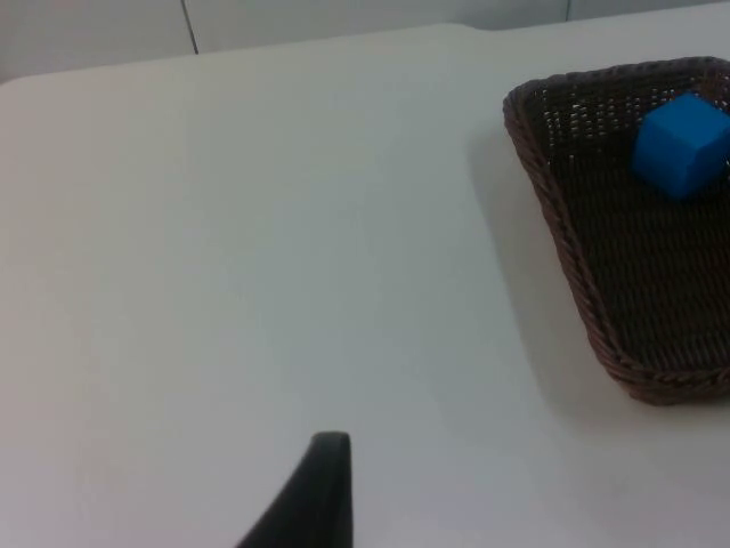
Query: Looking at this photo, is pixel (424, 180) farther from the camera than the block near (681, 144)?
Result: yes
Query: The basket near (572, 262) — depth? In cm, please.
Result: 43.4cm
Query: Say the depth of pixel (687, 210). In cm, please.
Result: 52.7cm
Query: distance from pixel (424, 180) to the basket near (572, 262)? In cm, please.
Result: 18.5cm
